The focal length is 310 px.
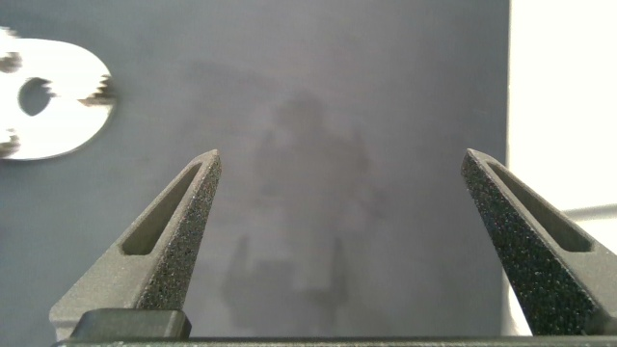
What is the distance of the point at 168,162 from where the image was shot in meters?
0.35

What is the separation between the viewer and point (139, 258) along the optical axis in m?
0.07

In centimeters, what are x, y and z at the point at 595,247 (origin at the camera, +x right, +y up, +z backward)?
(7.1, -1.8, -7.8)

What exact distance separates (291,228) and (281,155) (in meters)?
0.09

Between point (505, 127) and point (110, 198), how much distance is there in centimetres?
50.0

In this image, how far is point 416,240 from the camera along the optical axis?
0.37 metres

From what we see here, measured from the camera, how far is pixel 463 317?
36.1 cm

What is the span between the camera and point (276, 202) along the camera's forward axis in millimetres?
356

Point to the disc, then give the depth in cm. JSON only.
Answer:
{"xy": [58, 106], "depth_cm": 33.6}

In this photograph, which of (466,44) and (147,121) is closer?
(147,121)

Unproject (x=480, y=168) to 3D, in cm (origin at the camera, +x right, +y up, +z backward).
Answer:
(6.0, 0.2, -11.1)

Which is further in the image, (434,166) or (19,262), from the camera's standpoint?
(434,166)

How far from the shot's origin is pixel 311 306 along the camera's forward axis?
0.34 meters

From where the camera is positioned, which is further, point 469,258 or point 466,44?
point 466,44

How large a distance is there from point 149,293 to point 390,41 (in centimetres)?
44.3

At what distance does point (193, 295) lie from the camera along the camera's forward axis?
12.62 inches

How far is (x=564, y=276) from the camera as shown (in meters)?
0.07
